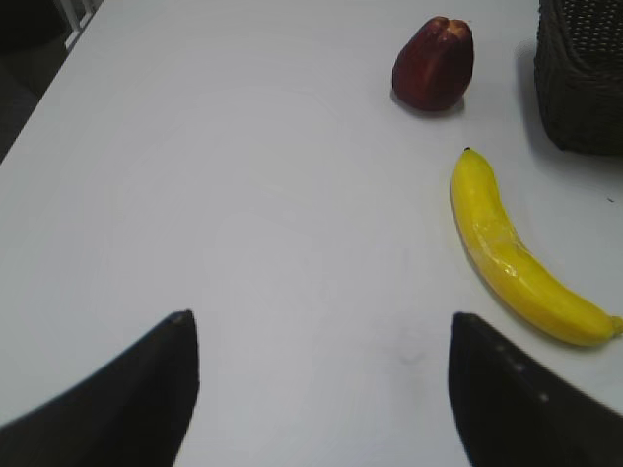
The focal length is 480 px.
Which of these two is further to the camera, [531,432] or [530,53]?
[530,53]

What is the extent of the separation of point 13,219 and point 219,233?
0.18 metres

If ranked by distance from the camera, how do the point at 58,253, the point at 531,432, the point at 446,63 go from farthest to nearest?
the point at 446,63 > the point at 58,253 > the point at 531,432

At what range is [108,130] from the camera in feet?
1.65

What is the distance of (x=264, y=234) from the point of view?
1.401 ft

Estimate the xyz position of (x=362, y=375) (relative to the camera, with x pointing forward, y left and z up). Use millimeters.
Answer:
(355, -37, -103)

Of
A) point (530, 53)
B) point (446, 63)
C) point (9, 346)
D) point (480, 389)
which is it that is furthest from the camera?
point (530, 53)

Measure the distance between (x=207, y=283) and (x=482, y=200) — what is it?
9.32 inches

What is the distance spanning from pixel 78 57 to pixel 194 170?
0.24 meters

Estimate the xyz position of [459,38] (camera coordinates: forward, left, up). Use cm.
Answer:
(45.1, -13.9, 18.3)

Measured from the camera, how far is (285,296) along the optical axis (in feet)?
1.29

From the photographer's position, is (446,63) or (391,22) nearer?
(446,63)

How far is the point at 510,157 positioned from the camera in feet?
1.60

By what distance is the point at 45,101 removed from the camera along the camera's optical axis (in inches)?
20.73

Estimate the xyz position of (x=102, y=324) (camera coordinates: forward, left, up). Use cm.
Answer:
(37.2, 15.8, -6.9)

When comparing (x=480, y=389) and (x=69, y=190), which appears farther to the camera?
(x=69, y=190)

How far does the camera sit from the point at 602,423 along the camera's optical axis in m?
0.07

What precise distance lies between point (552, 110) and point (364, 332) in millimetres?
279

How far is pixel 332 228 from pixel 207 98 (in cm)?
22.4

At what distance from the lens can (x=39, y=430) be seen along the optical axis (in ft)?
0.23

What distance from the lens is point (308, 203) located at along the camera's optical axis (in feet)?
1.48

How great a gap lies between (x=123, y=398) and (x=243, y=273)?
0.32 metres

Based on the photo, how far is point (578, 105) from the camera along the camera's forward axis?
420 millimetres
